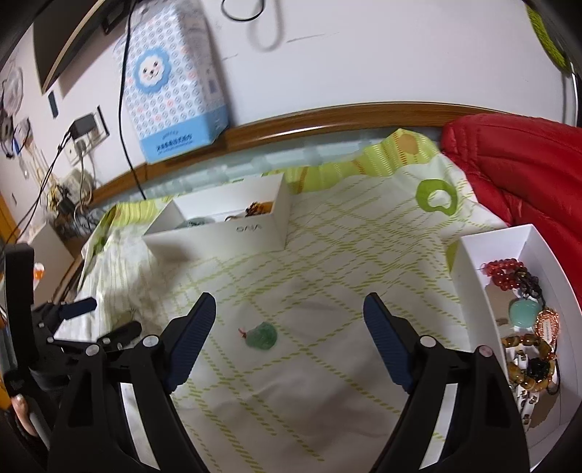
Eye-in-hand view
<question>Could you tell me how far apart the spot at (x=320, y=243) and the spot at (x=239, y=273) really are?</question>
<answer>about 88 millimetres</answer>
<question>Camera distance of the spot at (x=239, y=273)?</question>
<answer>about 220 millimetres</answer>
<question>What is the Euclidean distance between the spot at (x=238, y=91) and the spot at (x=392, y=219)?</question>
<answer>about 316 millimetres</answer>
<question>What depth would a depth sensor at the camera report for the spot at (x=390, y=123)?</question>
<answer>about 282 millimetres</answer>
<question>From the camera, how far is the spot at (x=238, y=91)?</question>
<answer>about 314 millimetres</answer>
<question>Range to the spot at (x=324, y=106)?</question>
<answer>about 315 millimetres</answer>
